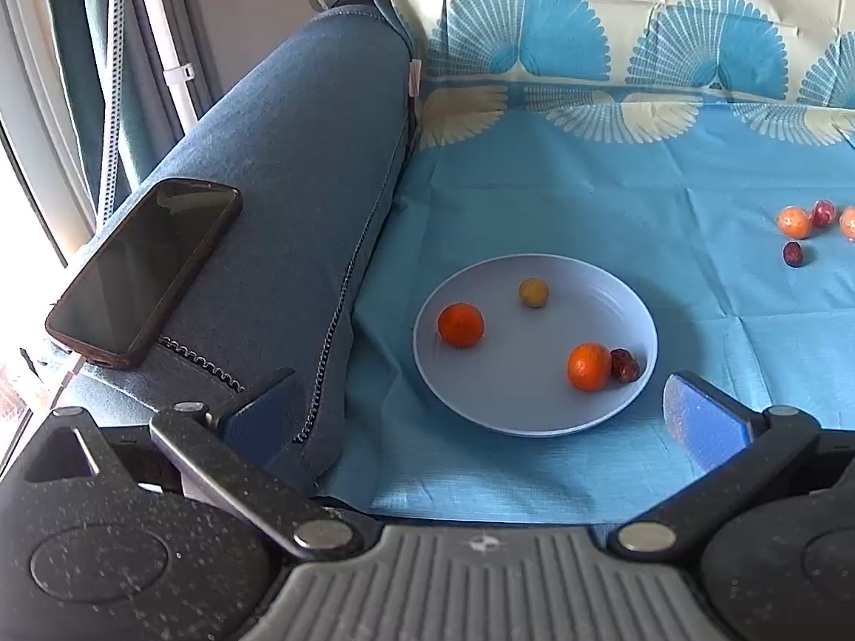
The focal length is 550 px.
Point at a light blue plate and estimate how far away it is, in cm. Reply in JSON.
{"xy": [474, 406], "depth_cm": 40.0}
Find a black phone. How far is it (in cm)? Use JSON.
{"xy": [146, 268], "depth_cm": 29.5}
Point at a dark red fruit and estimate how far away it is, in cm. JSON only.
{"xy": [625, 364], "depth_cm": 41.3}
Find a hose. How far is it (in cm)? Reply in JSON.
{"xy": [116, 19], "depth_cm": 59.2}
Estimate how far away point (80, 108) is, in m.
0.752
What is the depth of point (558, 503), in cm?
33.9
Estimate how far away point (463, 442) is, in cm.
37.4
